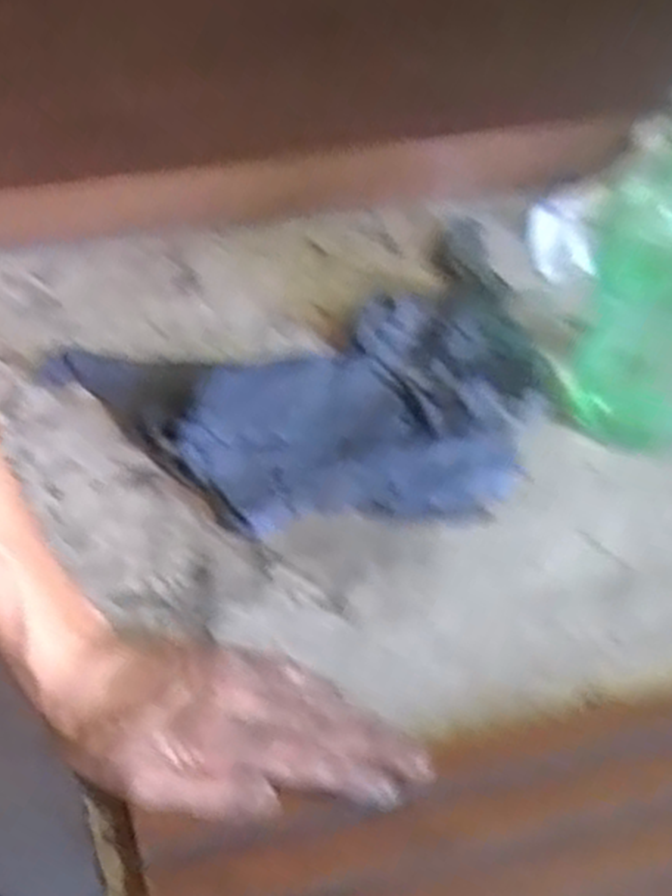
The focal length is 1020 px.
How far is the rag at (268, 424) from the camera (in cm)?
62.7
